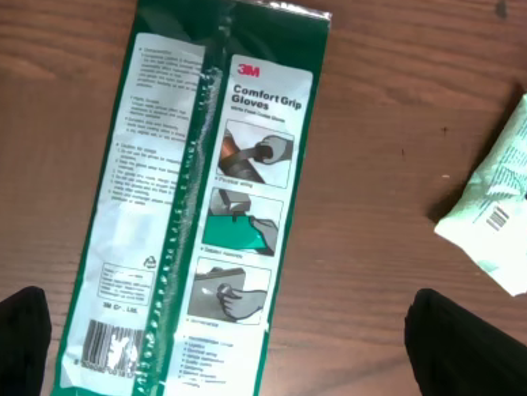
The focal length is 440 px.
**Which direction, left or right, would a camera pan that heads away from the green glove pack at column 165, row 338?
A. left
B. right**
B. right

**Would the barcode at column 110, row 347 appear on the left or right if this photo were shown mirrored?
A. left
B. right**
B. right

